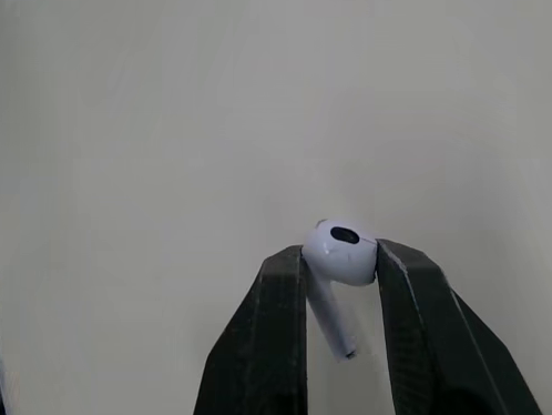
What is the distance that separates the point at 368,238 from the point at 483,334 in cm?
3.4

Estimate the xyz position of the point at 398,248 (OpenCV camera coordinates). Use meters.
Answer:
(0.025, 0.008, 0.088)

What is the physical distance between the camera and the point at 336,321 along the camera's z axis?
96 millimetres

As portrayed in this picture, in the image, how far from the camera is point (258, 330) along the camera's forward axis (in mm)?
68

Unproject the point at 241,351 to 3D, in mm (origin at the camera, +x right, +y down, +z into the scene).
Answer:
(-5, 22, 66)

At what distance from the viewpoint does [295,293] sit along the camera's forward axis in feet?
0.241

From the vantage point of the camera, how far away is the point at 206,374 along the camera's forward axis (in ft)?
0.213

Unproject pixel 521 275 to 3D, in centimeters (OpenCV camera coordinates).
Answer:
(6.3, 1.8, 10.7)

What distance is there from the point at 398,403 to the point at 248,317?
3.2cm

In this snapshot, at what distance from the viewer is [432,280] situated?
0.073m

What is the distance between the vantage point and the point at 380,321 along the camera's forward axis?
0.105 metres

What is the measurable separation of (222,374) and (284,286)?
0.018 metres

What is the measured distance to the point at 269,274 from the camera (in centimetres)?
7.9

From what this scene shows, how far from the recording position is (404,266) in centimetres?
7.7

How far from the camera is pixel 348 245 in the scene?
0.299 ft
